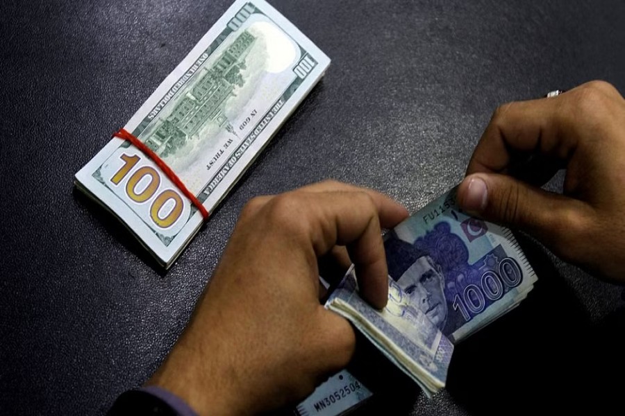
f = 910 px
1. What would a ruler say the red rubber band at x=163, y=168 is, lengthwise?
2.6 inches
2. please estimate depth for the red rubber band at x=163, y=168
19.6 inches
